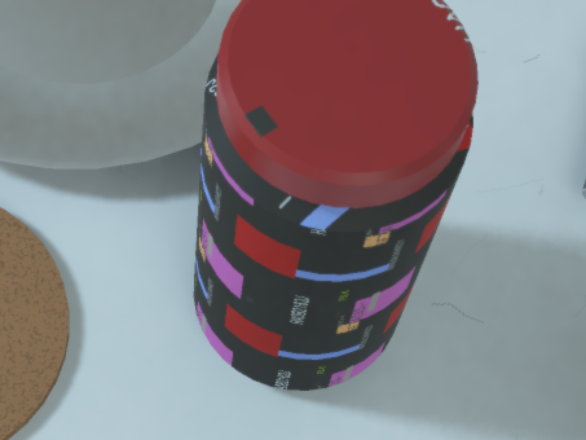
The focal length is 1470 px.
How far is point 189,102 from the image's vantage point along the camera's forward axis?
1.490ft

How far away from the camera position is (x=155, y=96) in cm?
45.7

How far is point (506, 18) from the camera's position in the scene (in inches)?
19.38

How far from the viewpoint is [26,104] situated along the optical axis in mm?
452

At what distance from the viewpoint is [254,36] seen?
320 millimetres

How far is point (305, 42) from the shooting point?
321 millimetres

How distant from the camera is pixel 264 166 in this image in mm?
315

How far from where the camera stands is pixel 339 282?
1.152 feet
